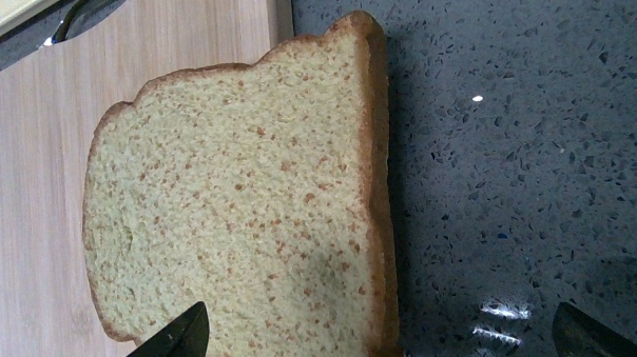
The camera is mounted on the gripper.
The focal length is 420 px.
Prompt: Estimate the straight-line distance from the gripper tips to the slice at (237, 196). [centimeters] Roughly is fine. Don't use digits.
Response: Seven centimetres

